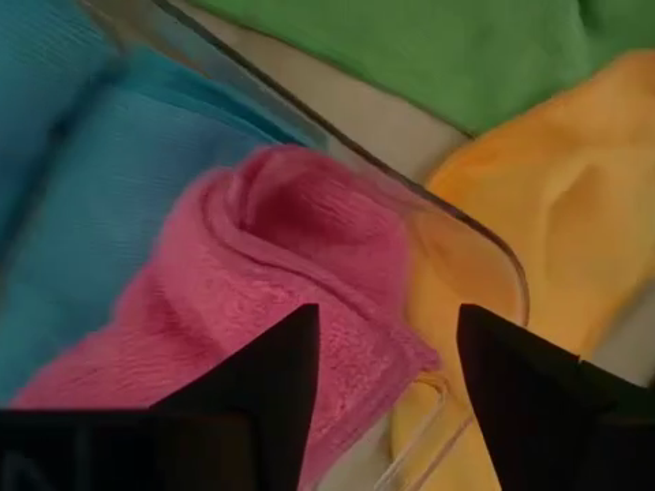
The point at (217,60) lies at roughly 176mm from the camera.
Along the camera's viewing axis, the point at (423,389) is 222mm out.
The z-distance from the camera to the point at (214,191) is 147mm.
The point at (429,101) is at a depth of 195mm.
